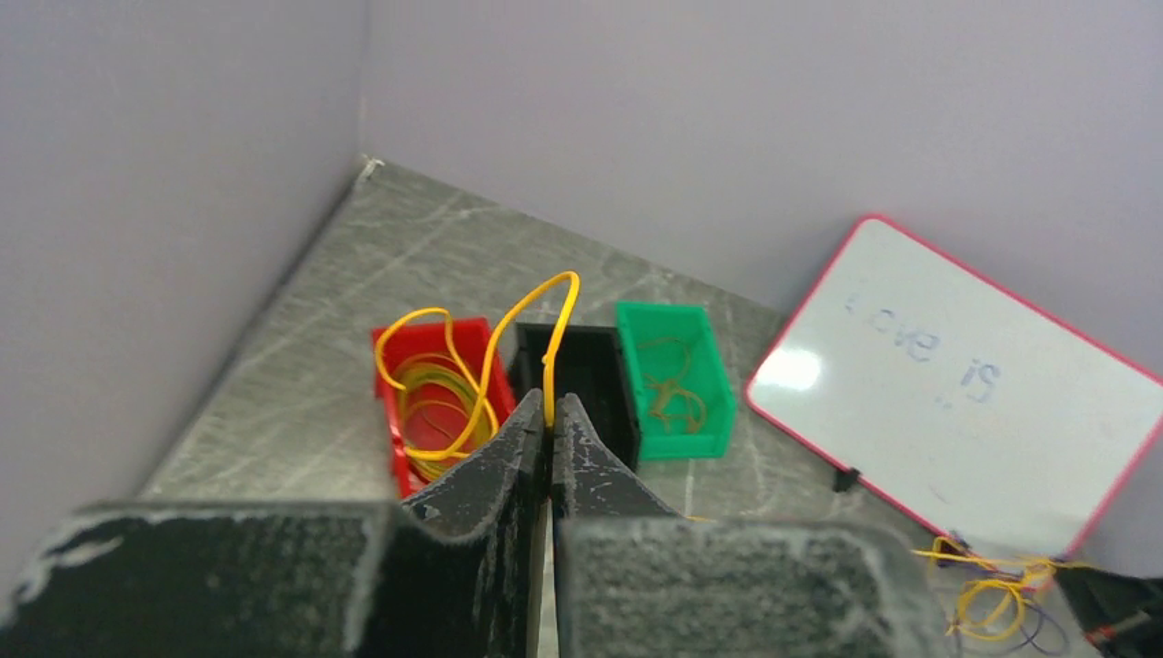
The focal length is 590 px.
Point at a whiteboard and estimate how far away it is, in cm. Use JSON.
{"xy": [926, 380], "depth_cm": 73.4}
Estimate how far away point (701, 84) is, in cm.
68.0
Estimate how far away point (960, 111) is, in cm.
64.5
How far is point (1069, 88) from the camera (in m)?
0.61
